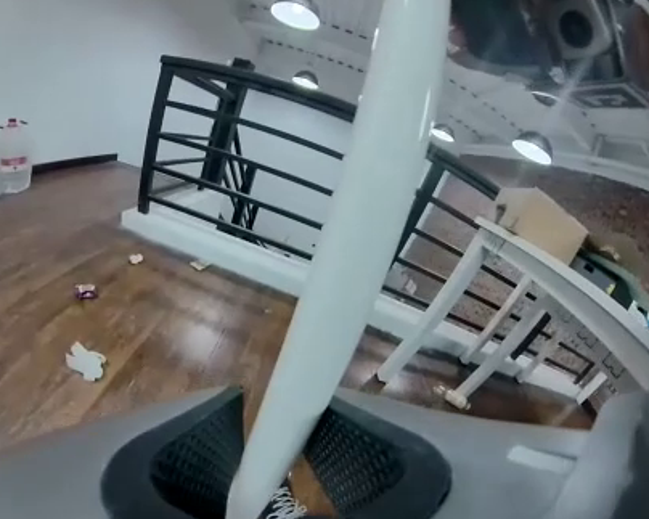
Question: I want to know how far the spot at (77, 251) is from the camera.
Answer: Depth: 2.6 feet.

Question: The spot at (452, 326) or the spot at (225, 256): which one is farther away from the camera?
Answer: The more distant is the spot at (452, 326).

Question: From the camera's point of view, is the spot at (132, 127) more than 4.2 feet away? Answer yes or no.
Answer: yes

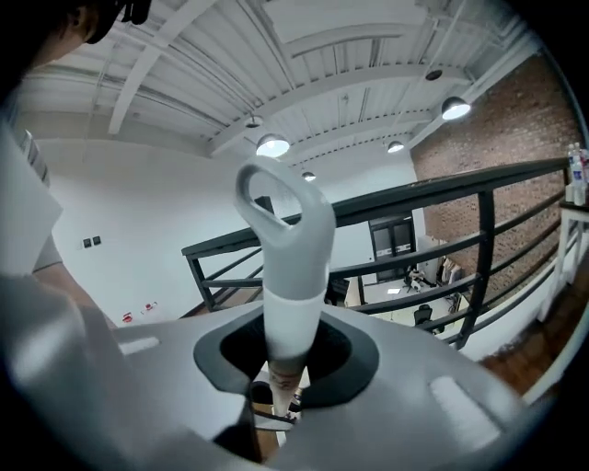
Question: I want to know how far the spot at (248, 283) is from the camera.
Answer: Depth: 2.1 feet.

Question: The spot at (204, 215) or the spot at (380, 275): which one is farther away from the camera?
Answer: The more distant is the spot at (380, 275).

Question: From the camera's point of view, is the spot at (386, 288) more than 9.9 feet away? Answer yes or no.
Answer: yes

